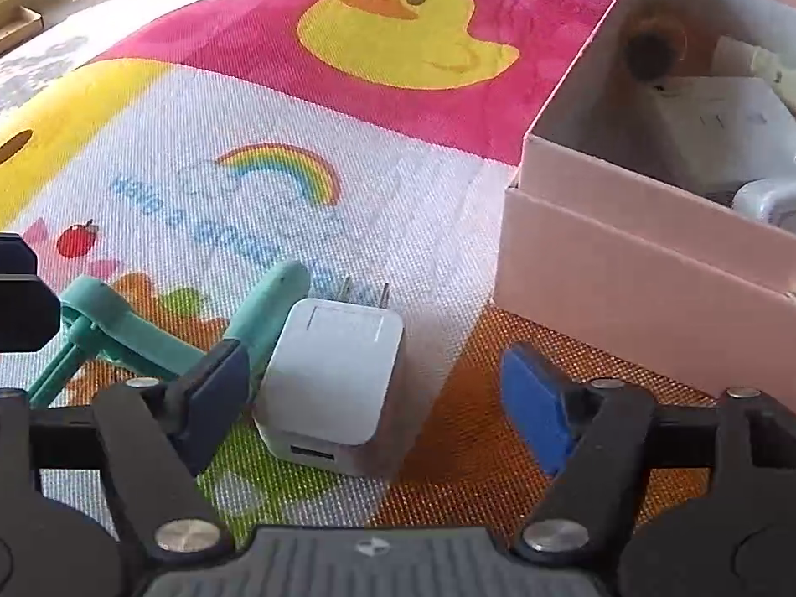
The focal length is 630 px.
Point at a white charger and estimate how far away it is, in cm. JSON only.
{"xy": [330, 376], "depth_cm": 16.3}
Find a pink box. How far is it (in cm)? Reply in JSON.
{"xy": [700, 276], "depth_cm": 14.7}
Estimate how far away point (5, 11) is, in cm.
166.9
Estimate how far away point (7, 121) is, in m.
0.308
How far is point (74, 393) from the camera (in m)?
0.183
